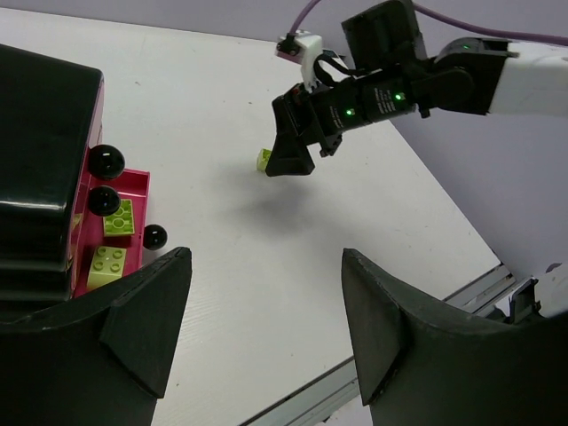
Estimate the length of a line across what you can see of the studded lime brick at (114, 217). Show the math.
Physical size ≈ 3.3 cm
Edge pixels: (103, 219), (133, 216)
Apparent size = √((133 − 103)² + (219 − 216)²) = 30 px
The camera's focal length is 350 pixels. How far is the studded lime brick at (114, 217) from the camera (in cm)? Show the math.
Distance from the camera = focal length × physical size ÷ apparent size = 350 × 3.3 ÷ 30 = 38.5 cm
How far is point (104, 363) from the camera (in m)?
0.078
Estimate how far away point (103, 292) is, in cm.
9.4
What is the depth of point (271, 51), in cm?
82.4
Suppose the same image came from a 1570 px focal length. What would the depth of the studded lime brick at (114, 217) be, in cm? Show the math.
Distance from the camera = focal length × physical size ÷ apparent size = 1570 × 3.3 ÷ 30 = 172.7 cm
